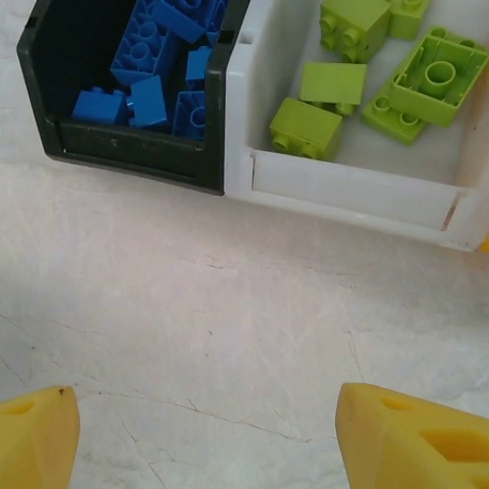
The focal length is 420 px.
1. which way does the small blue plastic brick seen at column 95, row 107 need to move to get to the lime-green plastic brick seen at column 355, row 16? left or right?
right
2. On screen, relative to the lime-green plastic brick seen at column 355, row 16, is the small blue plastic brick seen at column 95, row 107 up or down?
down
